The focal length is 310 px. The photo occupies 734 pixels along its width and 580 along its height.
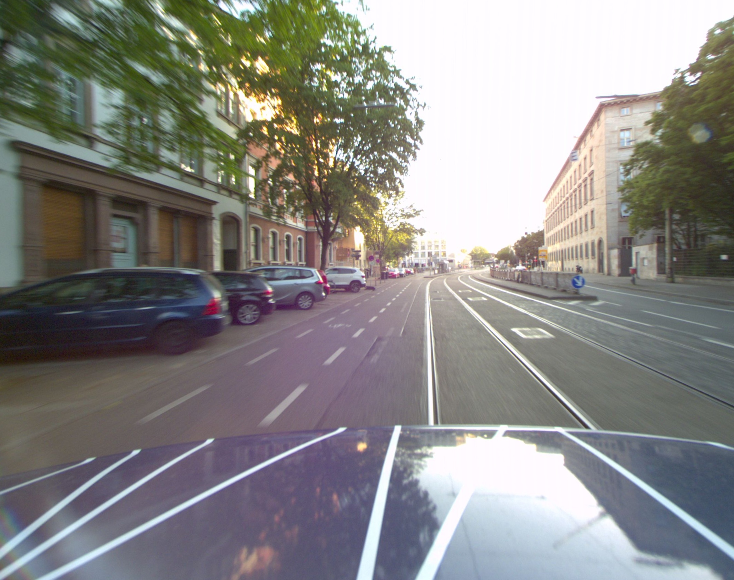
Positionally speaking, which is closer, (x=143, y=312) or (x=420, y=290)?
(x=143, y=312)

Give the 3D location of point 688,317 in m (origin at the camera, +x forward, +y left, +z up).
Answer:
(8.93, -10.16, -0.89)

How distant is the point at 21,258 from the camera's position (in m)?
9.06

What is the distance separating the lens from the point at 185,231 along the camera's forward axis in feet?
49.0

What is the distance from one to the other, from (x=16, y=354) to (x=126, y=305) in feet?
4.80

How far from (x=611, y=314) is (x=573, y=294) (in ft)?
17.4

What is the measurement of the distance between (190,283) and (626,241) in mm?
42683

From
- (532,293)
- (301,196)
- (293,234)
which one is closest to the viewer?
(532,293)

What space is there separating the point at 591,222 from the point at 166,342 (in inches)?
1939

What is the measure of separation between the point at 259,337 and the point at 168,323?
2.54 metres

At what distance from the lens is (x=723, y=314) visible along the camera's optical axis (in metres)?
9.46

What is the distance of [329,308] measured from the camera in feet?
44.5

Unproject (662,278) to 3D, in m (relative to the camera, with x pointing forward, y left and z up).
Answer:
(21.96, -22.97, 0.87)

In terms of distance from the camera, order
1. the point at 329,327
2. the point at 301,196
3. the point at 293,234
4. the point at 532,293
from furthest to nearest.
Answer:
the point at 293,234, the point at 301,196, the point at 532,293, the point at 329,327

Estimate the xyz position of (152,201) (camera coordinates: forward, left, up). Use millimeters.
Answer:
(12664, 8078, 3408)

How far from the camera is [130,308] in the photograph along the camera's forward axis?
587 centimetres

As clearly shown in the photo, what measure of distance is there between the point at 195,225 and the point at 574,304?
681 inches

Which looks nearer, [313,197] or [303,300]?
[303,300]

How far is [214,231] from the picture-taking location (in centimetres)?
1631

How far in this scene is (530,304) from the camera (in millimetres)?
12208

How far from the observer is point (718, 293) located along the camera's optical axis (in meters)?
14.2

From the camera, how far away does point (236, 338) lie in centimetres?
833

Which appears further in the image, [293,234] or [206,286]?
[293,234]
